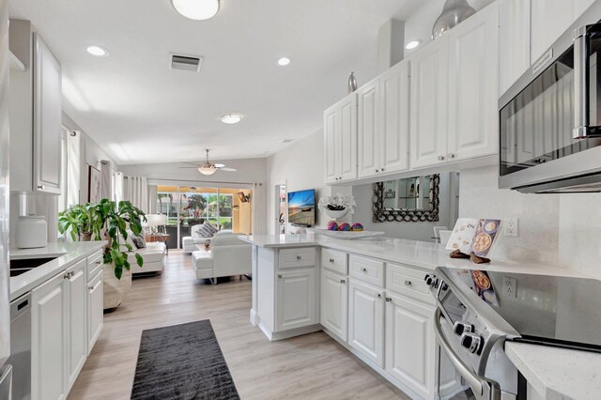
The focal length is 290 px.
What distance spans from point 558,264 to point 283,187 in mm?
6931

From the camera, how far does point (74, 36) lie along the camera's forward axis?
2053 mm

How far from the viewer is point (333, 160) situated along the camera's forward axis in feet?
10.4

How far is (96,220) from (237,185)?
18.4 feet

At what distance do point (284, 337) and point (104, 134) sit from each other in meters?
4.09

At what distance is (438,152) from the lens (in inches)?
76.6

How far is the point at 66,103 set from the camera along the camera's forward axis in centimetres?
317

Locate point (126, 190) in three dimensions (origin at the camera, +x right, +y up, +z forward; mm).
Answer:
(-4557, 258, 7531)

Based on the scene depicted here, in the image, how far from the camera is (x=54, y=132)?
2332mm

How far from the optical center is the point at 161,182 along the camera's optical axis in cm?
809

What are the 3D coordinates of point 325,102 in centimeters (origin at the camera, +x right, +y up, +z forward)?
(36, 139, 412)

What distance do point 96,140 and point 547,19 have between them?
566 centimetres

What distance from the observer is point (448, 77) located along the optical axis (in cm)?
187

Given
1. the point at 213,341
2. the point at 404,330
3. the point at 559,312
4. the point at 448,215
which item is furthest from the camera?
the point at 448,215

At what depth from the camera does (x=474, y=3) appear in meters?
2.27

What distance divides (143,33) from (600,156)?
2.60 metres

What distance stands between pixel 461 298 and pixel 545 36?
134 centimetres

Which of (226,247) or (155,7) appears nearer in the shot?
(155,7)

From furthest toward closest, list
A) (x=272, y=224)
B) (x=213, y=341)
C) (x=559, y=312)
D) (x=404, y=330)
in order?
(x=272, y=224), (x=213, y=341), (x=404, y=330), (x=559, y=312)

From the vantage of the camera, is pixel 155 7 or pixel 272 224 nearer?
pixel 155 7

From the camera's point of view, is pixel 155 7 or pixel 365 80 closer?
pixel 155 7

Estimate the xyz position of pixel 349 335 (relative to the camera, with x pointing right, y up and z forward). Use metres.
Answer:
(0.40, -1.09, 2.31)

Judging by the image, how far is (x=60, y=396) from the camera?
5.26 feet
